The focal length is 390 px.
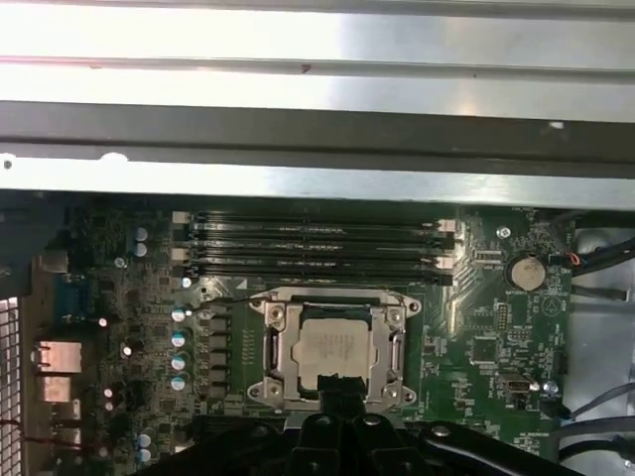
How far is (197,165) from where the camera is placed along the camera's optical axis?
85mm

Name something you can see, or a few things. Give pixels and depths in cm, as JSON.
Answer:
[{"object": "round coin battery", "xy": [525, 273], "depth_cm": 23.4}, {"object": "motherboard", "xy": [130, 288], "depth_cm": 23.9}, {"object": "socket", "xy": [270, 349], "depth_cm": 23.7}, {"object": "cpu", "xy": [332, 349], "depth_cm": 23.3}]

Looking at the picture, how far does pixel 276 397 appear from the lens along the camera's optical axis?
0.240m

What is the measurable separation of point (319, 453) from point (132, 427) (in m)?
0.200

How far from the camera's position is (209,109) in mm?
83

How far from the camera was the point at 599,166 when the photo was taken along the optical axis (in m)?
0.086

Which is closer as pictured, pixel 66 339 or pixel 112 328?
pixel 66 339

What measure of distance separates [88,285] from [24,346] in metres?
0.047

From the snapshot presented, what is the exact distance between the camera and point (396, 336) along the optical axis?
23.5 cm

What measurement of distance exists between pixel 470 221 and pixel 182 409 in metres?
0.213

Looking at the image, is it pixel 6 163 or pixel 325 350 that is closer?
pixel 6 163

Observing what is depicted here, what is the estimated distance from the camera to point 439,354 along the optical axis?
0.242 m

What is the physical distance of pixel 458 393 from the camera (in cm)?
24.4

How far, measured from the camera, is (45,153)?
0.278ft

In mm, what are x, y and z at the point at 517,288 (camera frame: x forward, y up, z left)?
(238, -28, -122)

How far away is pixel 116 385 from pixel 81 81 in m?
0.190

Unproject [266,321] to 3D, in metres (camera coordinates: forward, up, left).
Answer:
(0.235, -0.047, 0.031)

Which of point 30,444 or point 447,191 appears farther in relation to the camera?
point 30,444
